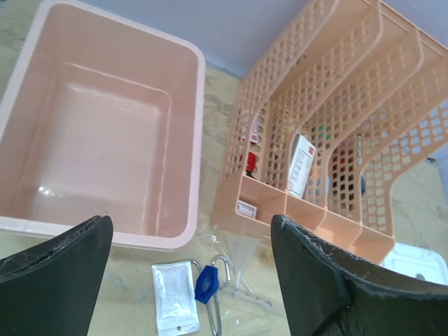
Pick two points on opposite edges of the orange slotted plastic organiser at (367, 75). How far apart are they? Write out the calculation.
Actual size: about 40.4 cm
Edge pixels: (264, 239), (415, 26)
Size in the image = sqrt((415 - 264)^2 + (239 - 26)^2) = 261 px
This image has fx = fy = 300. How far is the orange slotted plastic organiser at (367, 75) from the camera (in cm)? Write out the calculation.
Depth = focal length * actual size / size in the image = 300 * 40.4 / 261 = 46.4 cm
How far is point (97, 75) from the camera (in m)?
0.481
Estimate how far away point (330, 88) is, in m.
0.466
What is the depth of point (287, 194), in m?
0.473
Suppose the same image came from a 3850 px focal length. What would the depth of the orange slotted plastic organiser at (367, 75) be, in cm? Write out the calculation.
Depth = focal length * actual size / size in the image = 3850 * 40.4 / 261 = 595.9 cm
